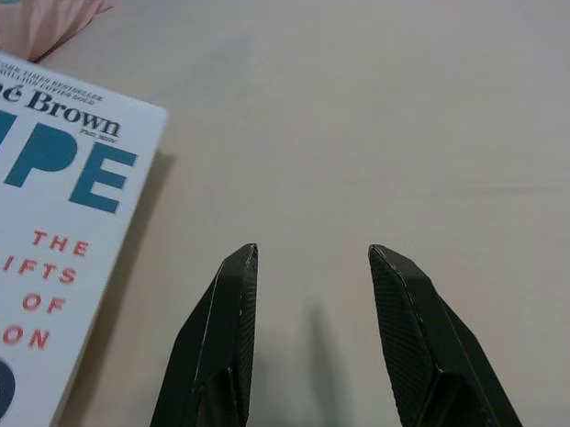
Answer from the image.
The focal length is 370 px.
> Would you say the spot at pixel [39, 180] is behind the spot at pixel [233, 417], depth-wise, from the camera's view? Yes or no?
yes
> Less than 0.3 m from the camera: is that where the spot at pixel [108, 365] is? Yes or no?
yes
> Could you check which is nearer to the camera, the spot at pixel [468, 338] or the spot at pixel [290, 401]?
spot at pixel [468, 338]
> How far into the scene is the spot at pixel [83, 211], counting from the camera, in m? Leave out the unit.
0.190
